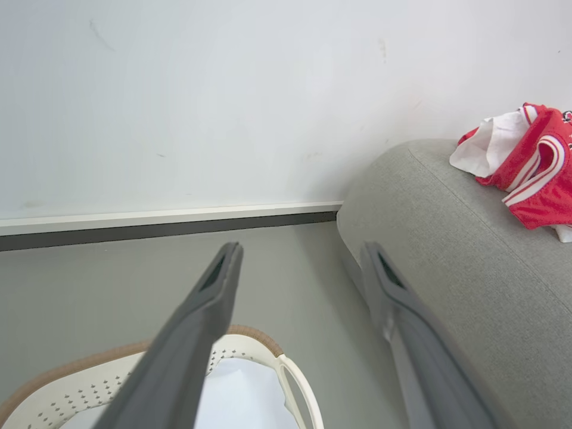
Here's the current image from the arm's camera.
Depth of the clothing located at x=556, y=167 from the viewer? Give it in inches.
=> around 13.6 in
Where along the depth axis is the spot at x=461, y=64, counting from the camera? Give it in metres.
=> around 0.606 m
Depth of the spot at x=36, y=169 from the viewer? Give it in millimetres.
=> around 439 mm
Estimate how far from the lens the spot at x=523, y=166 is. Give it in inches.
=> around 15.2 in
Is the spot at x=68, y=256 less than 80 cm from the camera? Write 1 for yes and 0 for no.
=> 1
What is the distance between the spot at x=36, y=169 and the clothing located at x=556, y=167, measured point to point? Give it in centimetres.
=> around 72.0 cm
